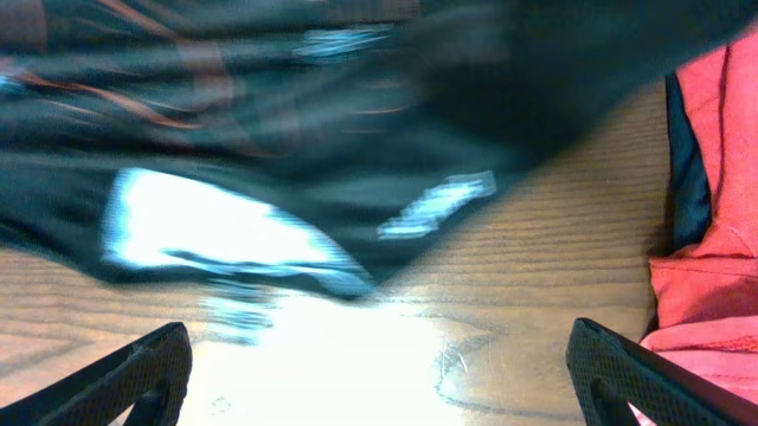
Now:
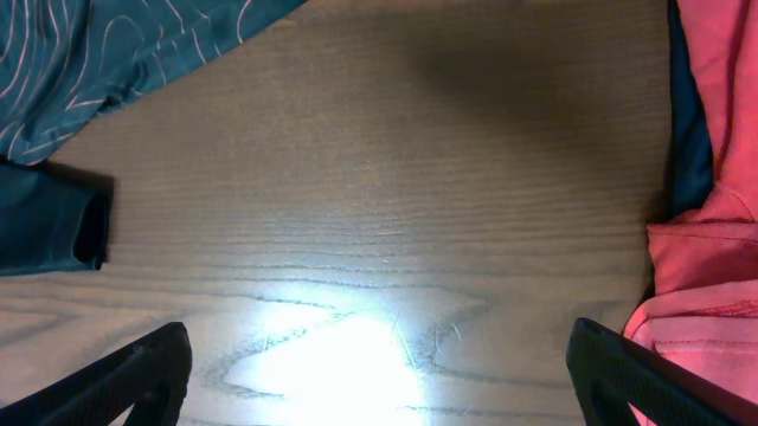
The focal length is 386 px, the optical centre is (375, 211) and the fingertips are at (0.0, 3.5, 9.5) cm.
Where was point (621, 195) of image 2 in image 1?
[623, 229]
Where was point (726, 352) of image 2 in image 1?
[732, 387]
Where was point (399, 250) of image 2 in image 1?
[408, 280]
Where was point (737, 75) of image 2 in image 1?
[725, 116]
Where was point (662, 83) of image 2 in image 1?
[659, 122]
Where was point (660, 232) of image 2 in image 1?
[662, 266]
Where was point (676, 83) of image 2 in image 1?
[672, 122]
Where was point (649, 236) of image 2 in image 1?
[651, 269]
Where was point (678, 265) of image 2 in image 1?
[680, 299]
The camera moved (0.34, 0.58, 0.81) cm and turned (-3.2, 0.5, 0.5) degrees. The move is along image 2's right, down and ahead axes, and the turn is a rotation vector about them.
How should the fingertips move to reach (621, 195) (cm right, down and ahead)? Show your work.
Same point in image 1: (623, 229)
Lens distortion: small
Corrected for the turn = (623, 229) rotated by (3.2, -0.5, -0.5) degrees = (618, 205)
Disparity in y = 205 - 195 = 10 px
Pixels from centre = 205 - 211 = -6 px
Depth = (focal length · move down - pixels from centre · move ahead) / disparity = (386 · 0.58 - (-6) · 0.81) / 10 = (223.88 - (-4.86)) / 10 = 228.74 / 10 = 22.9 cm
Right of the camera ≈ 14.8 cm
Down from the camera ≈ -0.9 cm
Offset = (right, down, depth) - fingertips = (14.8, -0.9, 22.9) - (0.0, 3.5, 9.5) = (14.8, -4.4, 13.4) cm
Would closing now pinch that exact spot? no
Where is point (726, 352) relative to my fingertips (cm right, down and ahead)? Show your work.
Same point in image 1: (732, 387)
Lens distortion: small
Corrected for the turn = (732, 387) rotated by (3.2, -0.5, -0.5) degrees = (719, 357)
Disparity in x = 719 - 726 = -7 px, too small to triangulate
Estimated depth ≈ 19.3 cm
Right of the camera ≈ 17.8 cm
Down from the camera ≈ 7.1 cm
Offset = (right, down, depth) - fingertips = (17.8, 7.1, 19.3) - (0.0, 3.5, 9.5) = (17.8, 3.6, 9.8) cm
Would closing now pinch that exact spot? no
